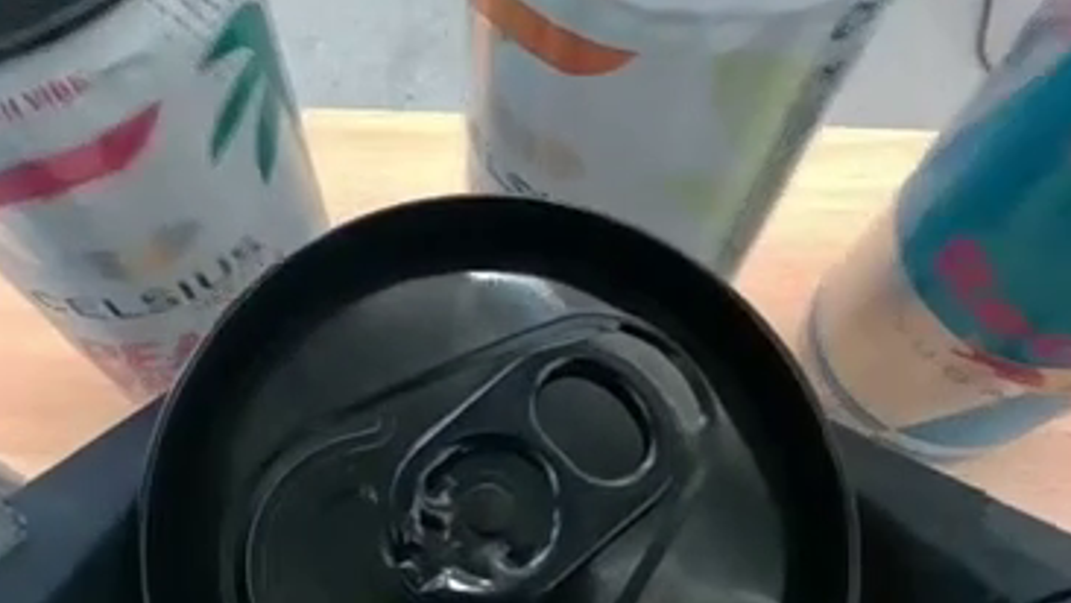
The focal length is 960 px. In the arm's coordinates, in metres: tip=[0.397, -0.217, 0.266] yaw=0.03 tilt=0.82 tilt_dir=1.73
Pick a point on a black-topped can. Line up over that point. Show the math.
Black-topped can: pixel (490, 481)
Spot straight below the gripper: (488, 436)
Gap right in the image ≈ 0.001 m
Gap up in the image ≈ -0.011 m
Image right, in the arm's axes = (cos(yaw), sin(yaw)) = (cos(0.03), sin(0.03)) = (1.000, 0.030)
Image up, in the arm's axes = (-sin(yaw), cos(yaw)) = (-0.030, 1.000)
Move = gap right × image right + gap up × image up = 0.001 × (1.000, 0.030) + (-0.011) × (-0.030, 1.000) = (0.001, -0.011) m
Target = tip + move = (0.397, -0.217) + (0.001, -0.011) = (0.398, -0.228) m
Length of the move = √(0.001² + (-0.011)²) = 0.011 m
Already lined up (within 0.02 m)? 0.011 < 0.02, so yes
